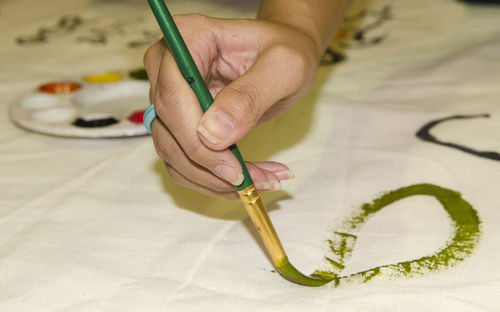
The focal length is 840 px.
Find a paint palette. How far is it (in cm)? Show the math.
Position in the image: (86, 106)
Edge pixels: (10, 114), (148, 100)
Size in pixels = √((148 − 10)² + (114 − 100)²) = 139 px
Physical size ≈ 14.5 cm
Distance = focal length × physical size / size in pixels = 840 × 14.5 / 139 = 87.6 cm
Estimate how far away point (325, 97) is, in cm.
88.9
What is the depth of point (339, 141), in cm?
78.8
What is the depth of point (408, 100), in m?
0.85
